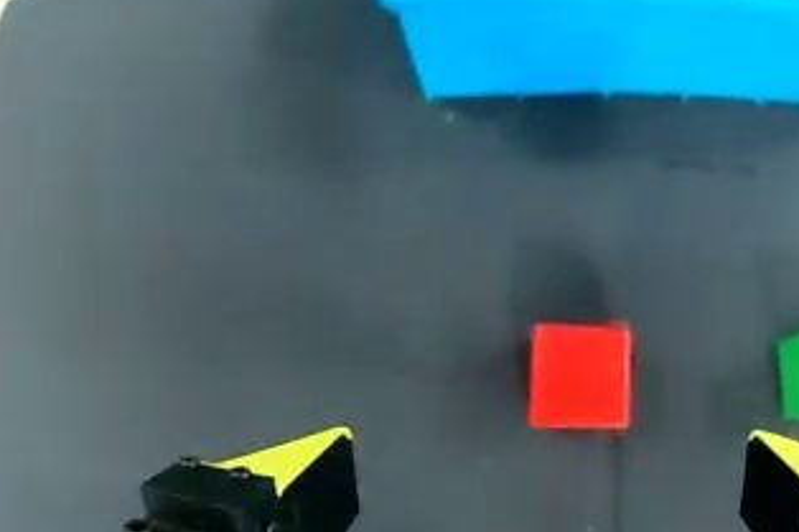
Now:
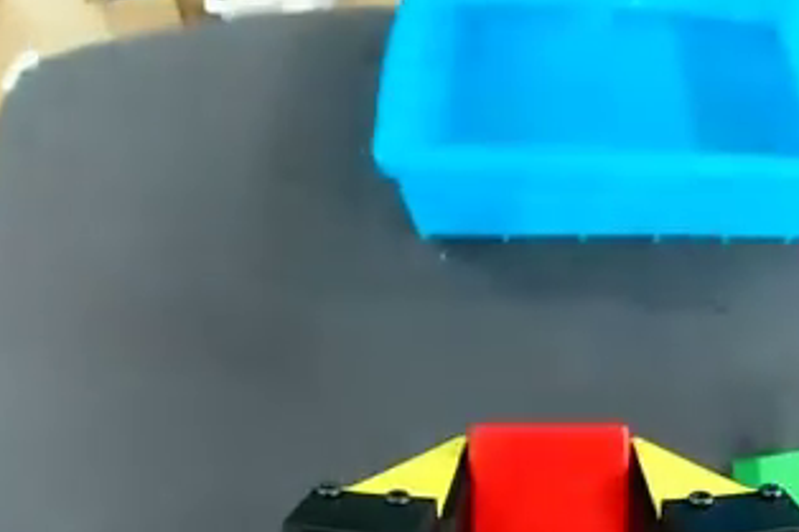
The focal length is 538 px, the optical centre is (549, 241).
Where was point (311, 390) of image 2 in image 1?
[308, 267]
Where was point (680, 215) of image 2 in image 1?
[711, 65]
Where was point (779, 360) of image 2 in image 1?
out of view
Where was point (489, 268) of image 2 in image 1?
[504, 126]
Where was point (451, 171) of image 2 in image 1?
[464, 0]
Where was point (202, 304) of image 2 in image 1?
[191, 188]
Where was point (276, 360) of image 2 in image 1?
[269, 238]
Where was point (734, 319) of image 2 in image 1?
[770, 183]
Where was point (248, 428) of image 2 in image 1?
[238, 316]
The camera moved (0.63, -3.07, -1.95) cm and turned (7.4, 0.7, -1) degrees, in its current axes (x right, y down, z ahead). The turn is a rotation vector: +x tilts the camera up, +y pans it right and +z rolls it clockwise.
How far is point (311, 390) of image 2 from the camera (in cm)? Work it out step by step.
Same point in image 1: (308, 267)
Lens distortion: too large to triangulate
Depth ≈ 20.9 cm
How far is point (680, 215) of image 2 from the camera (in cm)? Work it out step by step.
Same point in image 1: (711, 65)
Lens distortion: too large to triangulate
Depth ≈ 22.4 cm
